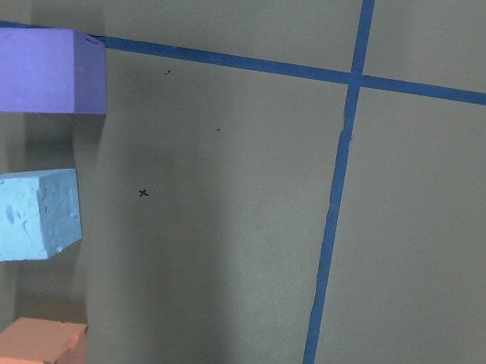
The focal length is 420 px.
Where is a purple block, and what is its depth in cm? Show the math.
Pixel: (45, 71)
Opposite edges: (48, 28), (48, 113)
Size in the image = 113 - 28 = 85 px
True size ~ 6.0 cm
Distance from the camera = focal length * true size / size in the image = 420 * 6.0 / 85 = 29.6 cm
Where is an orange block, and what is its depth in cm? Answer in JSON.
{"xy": [32, 343], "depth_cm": 33.1}
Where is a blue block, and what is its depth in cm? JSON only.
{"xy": [27, 215], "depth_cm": 30.2}
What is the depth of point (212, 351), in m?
0.380
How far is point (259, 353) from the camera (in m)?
0.380
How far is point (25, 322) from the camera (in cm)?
36.6
